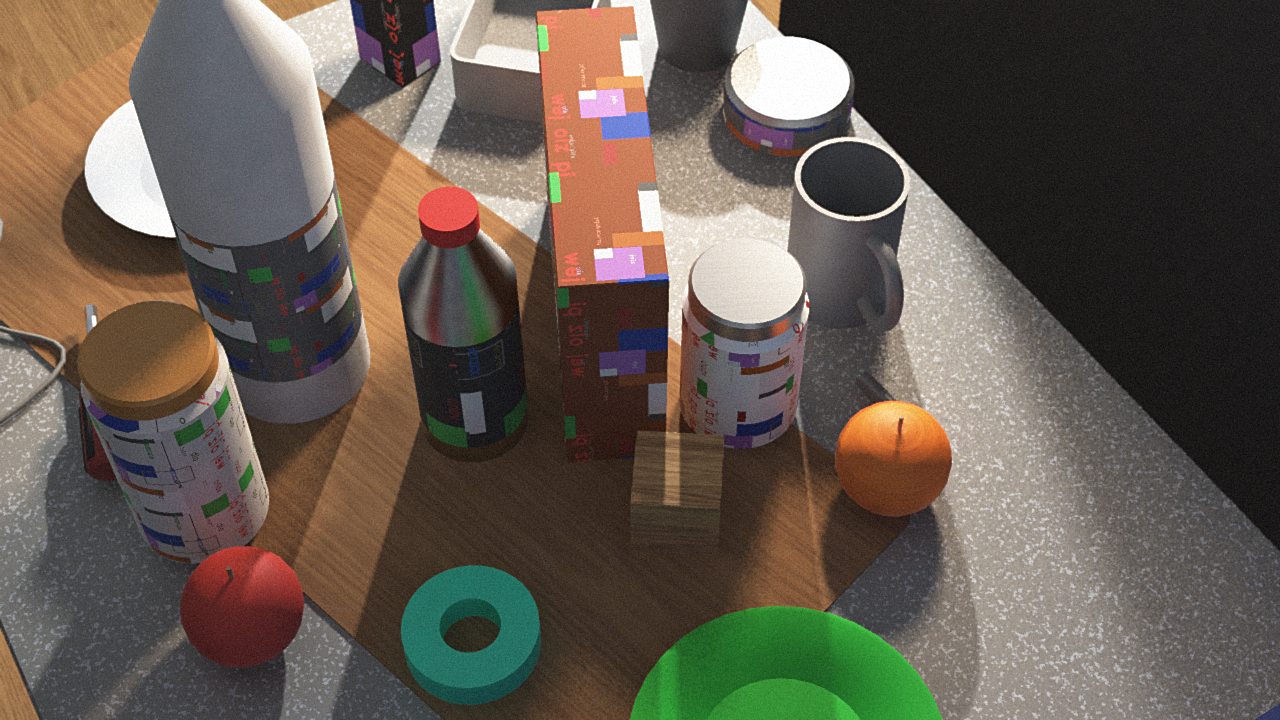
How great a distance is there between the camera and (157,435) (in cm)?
83.8

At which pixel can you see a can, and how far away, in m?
[787, 96], 1.114 m

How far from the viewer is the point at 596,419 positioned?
948 millimetres

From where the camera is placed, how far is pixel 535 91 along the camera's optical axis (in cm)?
112.7

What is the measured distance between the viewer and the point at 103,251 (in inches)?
42.38

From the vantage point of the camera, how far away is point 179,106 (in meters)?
0.807

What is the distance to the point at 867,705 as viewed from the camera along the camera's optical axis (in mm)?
880

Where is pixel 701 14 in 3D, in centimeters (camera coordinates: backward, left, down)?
(-112.6, -4.0, -22.6)

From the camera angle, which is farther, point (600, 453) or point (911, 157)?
point (911, 157)

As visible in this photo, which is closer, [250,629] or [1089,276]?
[250,629]

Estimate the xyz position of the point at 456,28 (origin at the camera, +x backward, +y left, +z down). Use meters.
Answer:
(-1.205, 0.128, -0.232)

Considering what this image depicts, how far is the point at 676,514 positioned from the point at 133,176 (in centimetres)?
44.4

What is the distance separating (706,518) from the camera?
35.92 inches

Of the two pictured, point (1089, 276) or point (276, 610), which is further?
point (1089, 276)

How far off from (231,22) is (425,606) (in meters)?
0.313

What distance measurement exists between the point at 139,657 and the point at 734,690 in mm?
313

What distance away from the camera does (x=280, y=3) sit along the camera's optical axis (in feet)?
8.567

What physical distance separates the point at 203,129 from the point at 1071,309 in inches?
28.72

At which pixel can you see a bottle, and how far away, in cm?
(463,332), 88.6 cm
